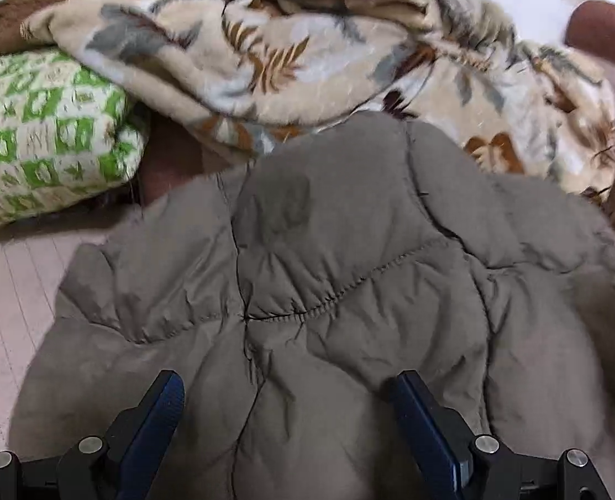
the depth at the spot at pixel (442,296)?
Around 13.4 cm.

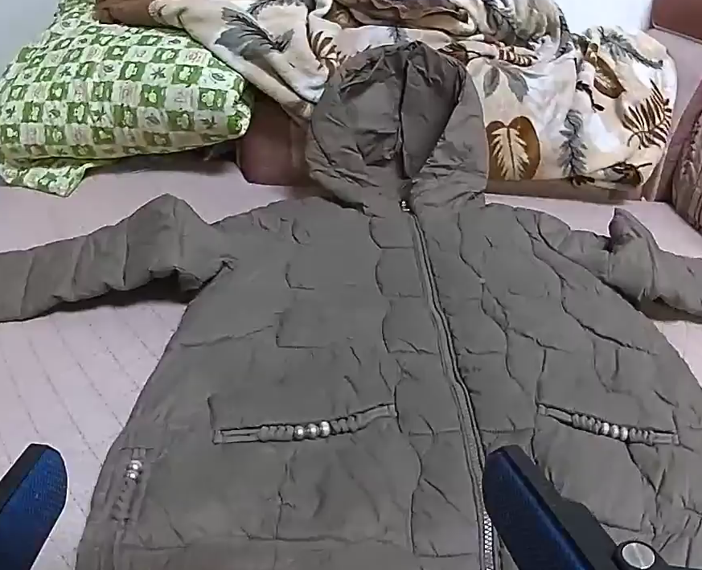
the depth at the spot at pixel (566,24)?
Around 86.9 cm.

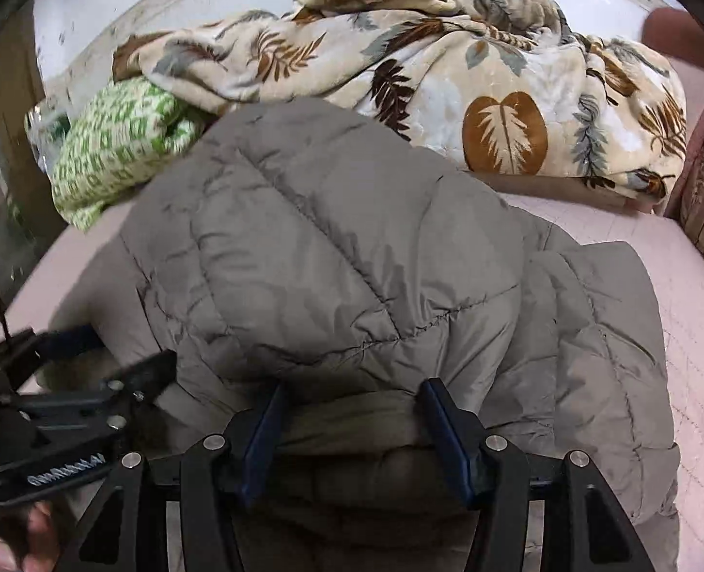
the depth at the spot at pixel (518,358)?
Around 11.7 cm.

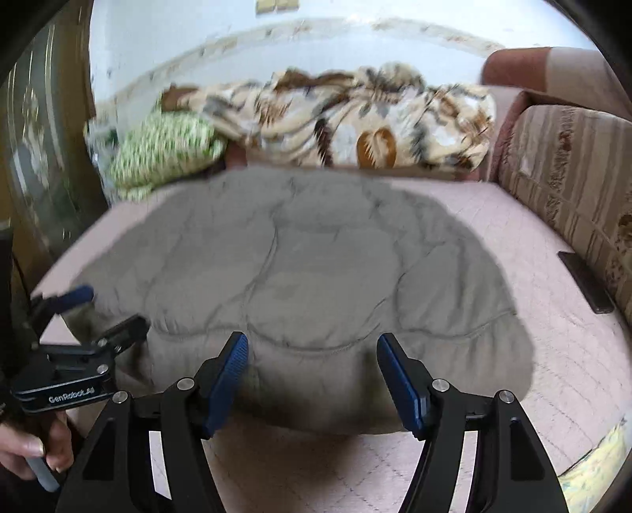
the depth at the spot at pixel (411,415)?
Around 6.5 cm.

